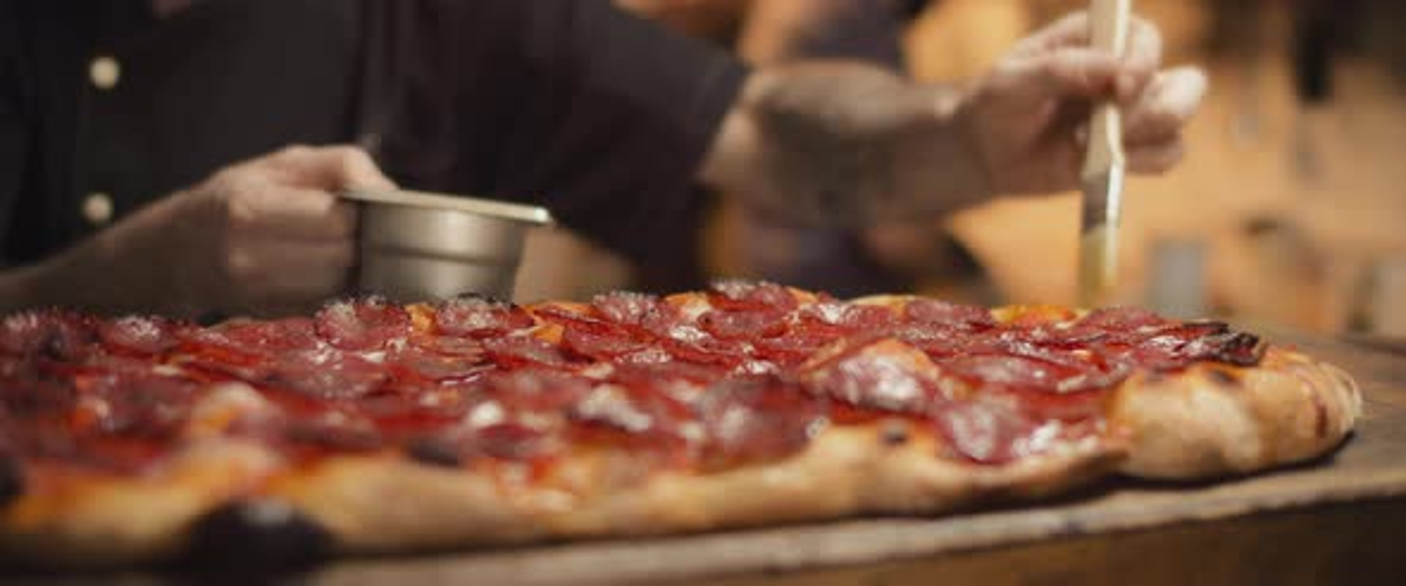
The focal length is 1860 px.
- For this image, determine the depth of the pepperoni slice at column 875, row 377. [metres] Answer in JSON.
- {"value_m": 0.625}
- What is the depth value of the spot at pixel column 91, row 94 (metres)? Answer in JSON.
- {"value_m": 0.983}
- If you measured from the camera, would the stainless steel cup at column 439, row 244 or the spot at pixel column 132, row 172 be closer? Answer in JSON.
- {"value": "stainless steel cup at column 439, row 244"}
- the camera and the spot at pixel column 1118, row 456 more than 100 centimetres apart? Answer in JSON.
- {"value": false}
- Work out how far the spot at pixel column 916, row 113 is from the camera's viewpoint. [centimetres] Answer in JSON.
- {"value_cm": 105.2}
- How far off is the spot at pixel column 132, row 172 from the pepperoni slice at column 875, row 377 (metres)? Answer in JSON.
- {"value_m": 0.538}
